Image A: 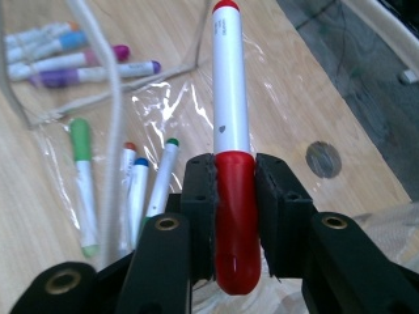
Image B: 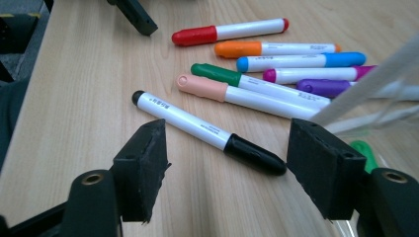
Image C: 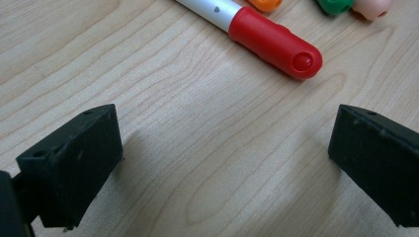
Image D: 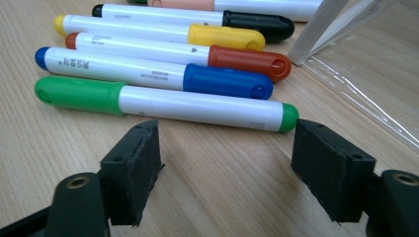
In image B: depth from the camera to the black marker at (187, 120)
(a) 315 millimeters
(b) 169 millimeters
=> b
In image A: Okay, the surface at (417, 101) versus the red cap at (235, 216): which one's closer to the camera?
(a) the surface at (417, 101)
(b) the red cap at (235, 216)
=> b
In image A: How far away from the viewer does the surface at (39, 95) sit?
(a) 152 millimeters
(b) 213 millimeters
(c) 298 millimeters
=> c
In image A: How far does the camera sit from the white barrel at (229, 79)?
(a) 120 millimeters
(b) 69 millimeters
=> a
